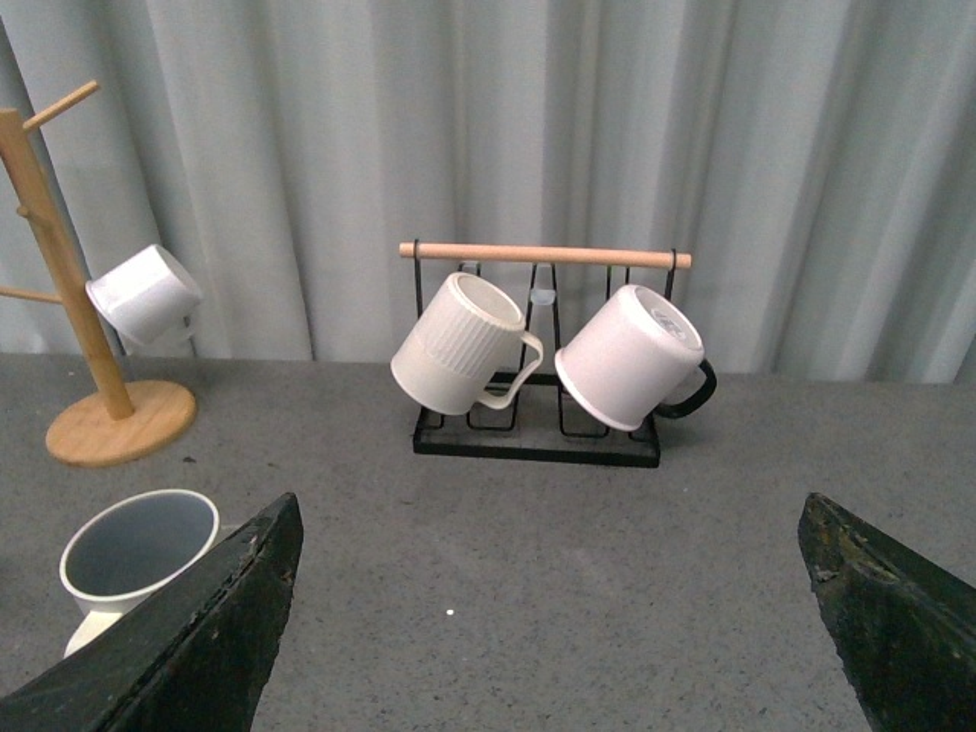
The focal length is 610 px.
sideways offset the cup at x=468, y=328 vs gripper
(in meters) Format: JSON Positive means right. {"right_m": -0.025}
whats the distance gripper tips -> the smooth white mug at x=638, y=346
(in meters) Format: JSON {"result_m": 0.372}
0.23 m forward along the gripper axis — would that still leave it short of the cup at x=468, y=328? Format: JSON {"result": true}
